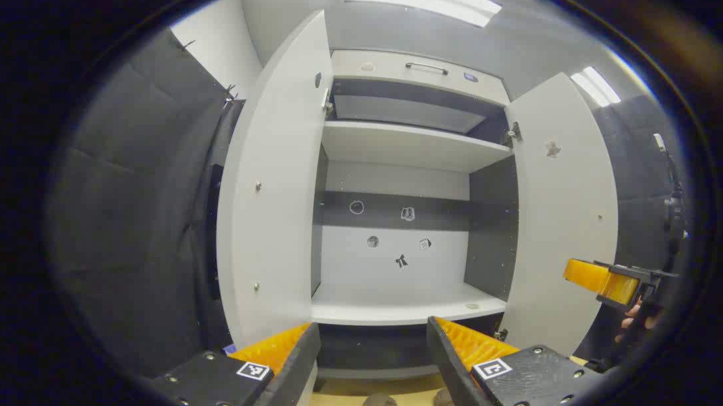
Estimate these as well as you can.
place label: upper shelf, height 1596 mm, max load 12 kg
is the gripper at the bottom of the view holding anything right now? no, its orange-tipped fingers are apart with nothing between them.
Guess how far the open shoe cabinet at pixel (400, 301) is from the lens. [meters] 0.464 metres.
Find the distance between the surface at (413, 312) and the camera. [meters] 0.385 metres.
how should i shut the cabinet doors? swing them closed gently
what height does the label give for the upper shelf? 1596 mm
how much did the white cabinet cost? the photo doesn't show a price, so i can't tell.
